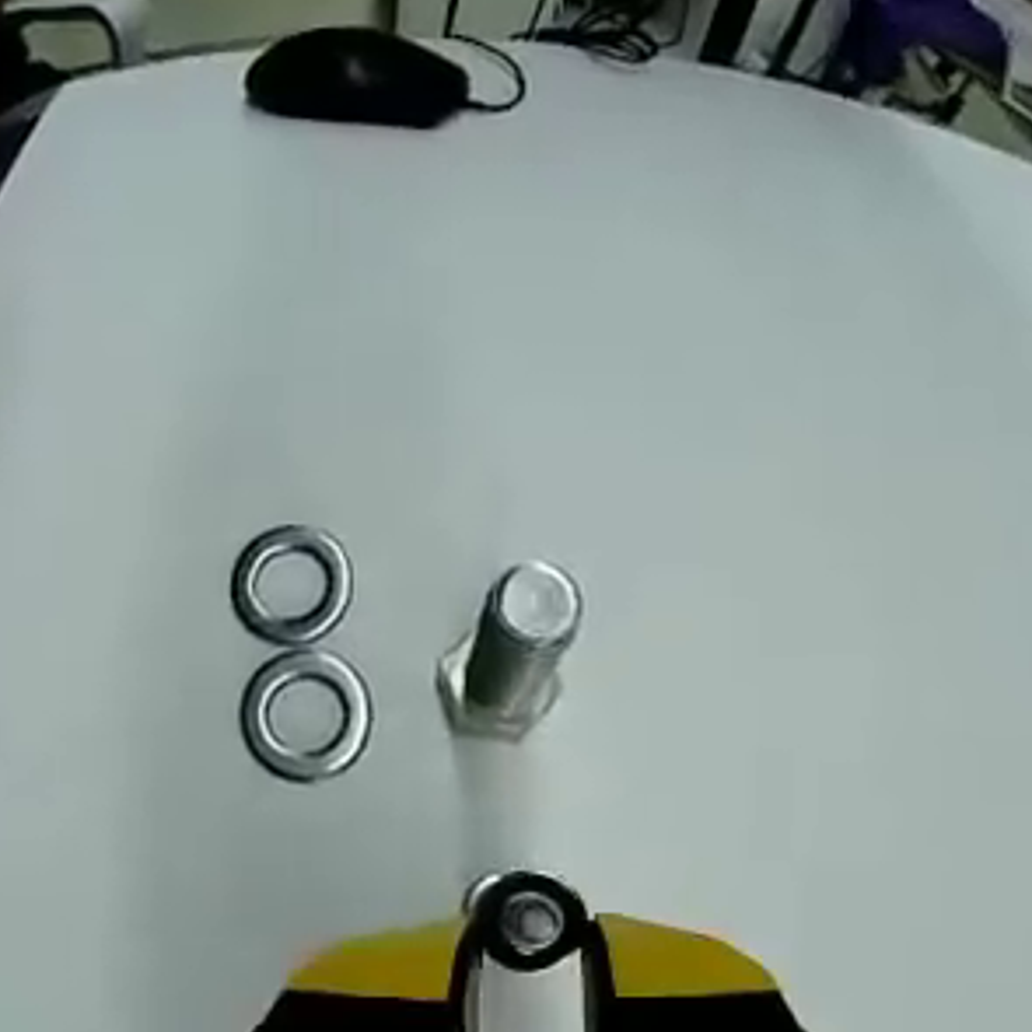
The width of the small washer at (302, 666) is 3.6cm.
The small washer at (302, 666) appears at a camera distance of 19.8cm.
